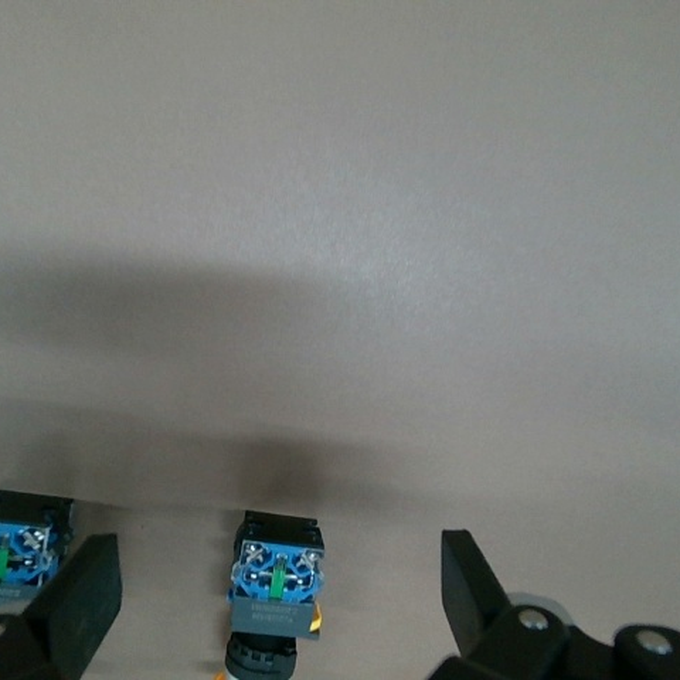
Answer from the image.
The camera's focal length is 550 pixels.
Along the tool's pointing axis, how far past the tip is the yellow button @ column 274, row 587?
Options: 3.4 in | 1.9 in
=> 1.9 in
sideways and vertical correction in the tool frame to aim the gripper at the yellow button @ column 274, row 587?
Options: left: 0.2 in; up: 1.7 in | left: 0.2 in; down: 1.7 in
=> left: 0.2 in; down: 1.7 in
